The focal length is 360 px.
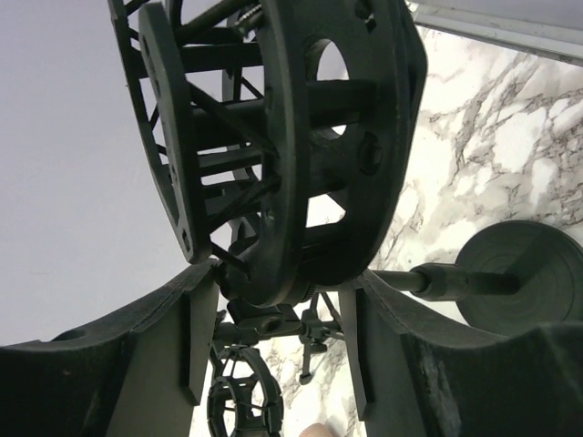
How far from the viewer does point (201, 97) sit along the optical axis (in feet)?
0.234

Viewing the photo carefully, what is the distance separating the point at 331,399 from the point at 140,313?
1.439ft

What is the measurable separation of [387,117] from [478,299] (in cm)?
29.9

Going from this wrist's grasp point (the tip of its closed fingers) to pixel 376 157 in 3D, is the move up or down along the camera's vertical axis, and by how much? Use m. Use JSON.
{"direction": "up", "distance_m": 0.034}

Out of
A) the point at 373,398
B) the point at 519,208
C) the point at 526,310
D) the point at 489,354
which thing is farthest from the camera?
the point at 519,208

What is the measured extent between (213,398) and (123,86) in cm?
35.5

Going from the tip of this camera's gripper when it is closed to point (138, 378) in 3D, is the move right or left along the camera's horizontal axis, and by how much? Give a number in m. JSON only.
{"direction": "left", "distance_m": 0.025}

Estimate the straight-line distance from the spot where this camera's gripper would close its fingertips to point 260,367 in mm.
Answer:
155

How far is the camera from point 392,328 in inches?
2.98

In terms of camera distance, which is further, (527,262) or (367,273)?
(527,262)

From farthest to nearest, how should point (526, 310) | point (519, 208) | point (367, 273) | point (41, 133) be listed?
point (41, 133)
point (519, 208)
point (526, 310)
point (367, 273)

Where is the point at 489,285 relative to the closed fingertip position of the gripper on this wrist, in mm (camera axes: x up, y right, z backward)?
(-29, 152, -115)

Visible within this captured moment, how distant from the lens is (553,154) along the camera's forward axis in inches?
11.72

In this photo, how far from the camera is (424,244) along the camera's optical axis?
385 millimetres

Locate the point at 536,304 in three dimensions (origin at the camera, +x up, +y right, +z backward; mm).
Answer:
(-67, 193, -281)

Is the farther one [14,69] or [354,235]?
[14,69]

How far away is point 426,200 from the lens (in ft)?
1.277

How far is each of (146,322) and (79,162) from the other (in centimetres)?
43.9

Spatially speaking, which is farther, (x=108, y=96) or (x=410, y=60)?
(x=108, y=96)

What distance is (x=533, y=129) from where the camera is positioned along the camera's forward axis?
312 millimetres

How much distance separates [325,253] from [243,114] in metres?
0.041

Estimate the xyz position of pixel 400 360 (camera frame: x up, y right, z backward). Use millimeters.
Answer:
(-27, 20, -67)

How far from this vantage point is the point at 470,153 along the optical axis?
0.356m

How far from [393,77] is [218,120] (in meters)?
0.037

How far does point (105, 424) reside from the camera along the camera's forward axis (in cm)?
6.4

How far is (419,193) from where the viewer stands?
1.306 feet

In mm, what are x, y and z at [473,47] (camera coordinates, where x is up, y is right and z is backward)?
(180, 187, -368)
